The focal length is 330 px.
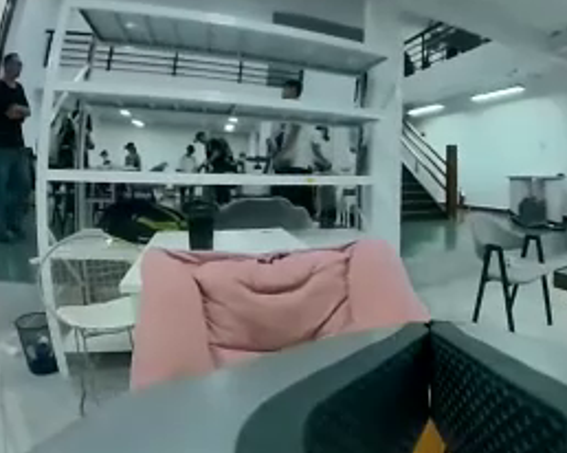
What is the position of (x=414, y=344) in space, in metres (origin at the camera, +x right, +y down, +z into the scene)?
(0.039, 0.039, 0.101)

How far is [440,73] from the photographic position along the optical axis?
174.02 inches

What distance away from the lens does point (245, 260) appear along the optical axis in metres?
0.912

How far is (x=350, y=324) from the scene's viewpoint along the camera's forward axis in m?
0.893

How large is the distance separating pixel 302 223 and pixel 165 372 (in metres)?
2.037

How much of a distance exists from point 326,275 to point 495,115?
17.268ft

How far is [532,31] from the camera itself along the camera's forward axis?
8.757 feet

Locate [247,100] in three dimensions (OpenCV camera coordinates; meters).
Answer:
(-0.227, -0.676, 1.836)

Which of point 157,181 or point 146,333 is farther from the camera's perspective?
point 157,181

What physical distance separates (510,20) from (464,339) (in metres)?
4.094

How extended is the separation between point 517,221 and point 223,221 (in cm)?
417.4

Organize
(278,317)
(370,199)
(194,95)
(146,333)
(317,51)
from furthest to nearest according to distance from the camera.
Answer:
(370,199)
(317,51)
(194,95)
(278,317)
(146,333)

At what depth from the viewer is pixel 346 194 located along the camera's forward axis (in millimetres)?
4428

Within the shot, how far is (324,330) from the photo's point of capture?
0.884m

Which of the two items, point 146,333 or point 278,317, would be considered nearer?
point 146,333

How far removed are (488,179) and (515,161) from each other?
1.935ft

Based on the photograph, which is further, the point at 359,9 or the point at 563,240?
the point at 563,240

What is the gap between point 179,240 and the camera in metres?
1.519

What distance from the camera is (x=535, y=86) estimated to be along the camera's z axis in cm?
379.2

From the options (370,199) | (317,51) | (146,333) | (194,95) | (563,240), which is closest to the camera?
(146,333)

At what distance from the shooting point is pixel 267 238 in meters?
1.610

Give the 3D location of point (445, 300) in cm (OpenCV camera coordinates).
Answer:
(130.4, 67.7, 263.1)

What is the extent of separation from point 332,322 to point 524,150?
500.4 centimetres
